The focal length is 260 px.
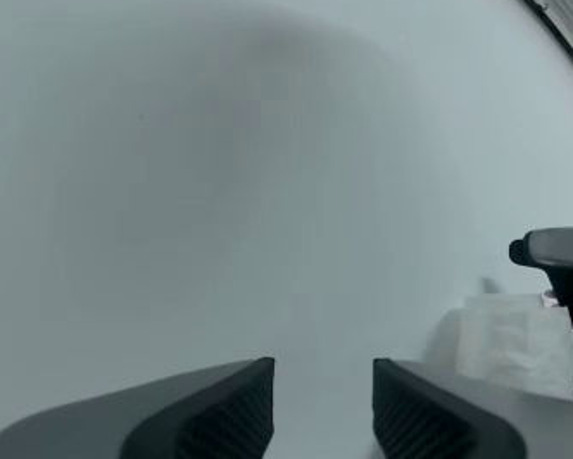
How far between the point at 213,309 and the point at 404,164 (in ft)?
0.583

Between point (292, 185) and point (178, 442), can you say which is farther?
point (292, 185)

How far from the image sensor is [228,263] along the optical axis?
14.4 centimetres

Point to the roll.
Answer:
[510,345]

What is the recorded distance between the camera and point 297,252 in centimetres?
15.6

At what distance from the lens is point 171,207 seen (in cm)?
14.1

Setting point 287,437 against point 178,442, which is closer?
point 178,442

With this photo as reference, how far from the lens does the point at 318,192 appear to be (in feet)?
0.553

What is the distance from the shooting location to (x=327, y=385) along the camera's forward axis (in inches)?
5.60

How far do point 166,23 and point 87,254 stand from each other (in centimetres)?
17.4

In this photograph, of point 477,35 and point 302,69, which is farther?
point 477,35

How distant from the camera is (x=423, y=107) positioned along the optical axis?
222 millimetres

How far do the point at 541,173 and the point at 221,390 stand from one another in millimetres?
460

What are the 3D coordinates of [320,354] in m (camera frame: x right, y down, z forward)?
(0.019, 0.075, 0.146)

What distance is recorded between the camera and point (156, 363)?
12.1cm

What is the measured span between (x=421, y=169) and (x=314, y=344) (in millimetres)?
166

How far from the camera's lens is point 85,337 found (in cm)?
11.4

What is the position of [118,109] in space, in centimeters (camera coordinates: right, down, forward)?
(-10.5, -7.4, 14.2)
